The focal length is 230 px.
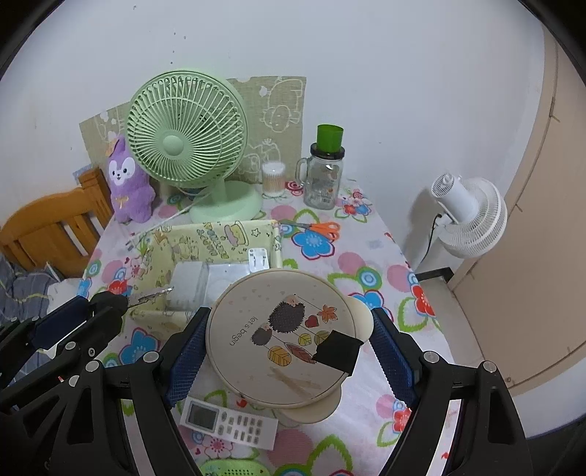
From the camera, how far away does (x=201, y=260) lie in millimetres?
365

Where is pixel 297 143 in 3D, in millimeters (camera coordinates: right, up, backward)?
(17, 273, -530)

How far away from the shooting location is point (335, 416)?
232 millimetres

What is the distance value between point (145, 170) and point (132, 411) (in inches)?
15.92

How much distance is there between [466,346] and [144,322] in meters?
1.504

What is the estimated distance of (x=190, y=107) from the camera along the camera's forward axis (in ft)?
0.766

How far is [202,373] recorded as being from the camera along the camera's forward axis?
0.263 meters

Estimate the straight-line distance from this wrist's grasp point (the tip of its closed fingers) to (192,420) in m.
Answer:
0.227

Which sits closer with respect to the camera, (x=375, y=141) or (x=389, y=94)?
(x=389, y=94)

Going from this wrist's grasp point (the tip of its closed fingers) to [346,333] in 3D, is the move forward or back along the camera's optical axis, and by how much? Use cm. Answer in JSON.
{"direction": "back", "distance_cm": 3.0}

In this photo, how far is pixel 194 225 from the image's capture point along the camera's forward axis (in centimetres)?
32.1

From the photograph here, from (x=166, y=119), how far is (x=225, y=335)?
29.9 cm

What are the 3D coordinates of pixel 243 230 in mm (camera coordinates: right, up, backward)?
(-72, 30, -335)

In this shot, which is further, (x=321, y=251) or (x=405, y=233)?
(x=405, y=233)

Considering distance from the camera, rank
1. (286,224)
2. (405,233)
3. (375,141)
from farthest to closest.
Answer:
1. (405,233)
2. (375,141)
3. (286,224)

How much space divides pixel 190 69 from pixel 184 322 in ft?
1.058

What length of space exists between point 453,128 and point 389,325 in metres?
0.782

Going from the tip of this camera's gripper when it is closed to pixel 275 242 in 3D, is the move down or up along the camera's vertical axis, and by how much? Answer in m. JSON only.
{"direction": "up", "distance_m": 0.048}

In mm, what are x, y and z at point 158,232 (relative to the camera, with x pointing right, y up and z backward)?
(-209, 29, -311)

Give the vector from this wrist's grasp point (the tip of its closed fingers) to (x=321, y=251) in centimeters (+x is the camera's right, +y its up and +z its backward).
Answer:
(5.5, 3.5, -29.5)

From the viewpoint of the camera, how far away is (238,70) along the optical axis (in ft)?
1.200

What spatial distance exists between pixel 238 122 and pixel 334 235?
0.285 metres

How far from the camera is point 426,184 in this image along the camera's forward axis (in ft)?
2.251

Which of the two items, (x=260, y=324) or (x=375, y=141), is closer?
(x=260, y=324)

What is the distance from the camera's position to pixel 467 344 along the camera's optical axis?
961 millimetres

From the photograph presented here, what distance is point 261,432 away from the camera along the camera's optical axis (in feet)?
0.661

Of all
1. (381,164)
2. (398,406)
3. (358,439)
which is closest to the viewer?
(358,439)
